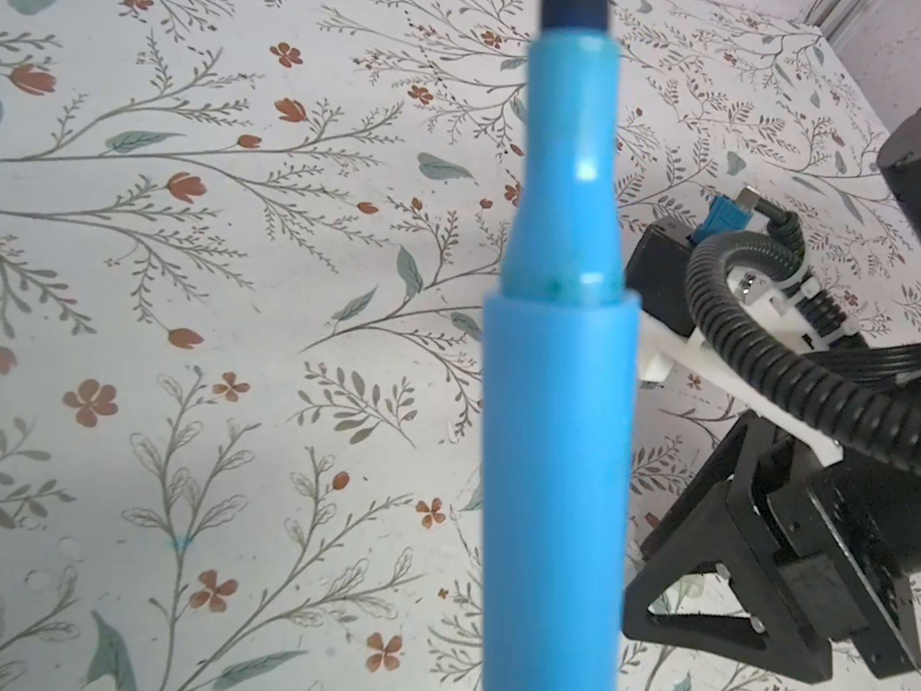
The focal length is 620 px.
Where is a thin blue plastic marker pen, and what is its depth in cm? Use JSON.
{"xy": [553, 484], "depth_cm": 5.8}
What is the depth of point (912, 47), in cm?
67.8
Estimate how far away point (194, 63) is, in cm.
31.1
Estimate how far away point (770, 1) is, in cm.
68.8
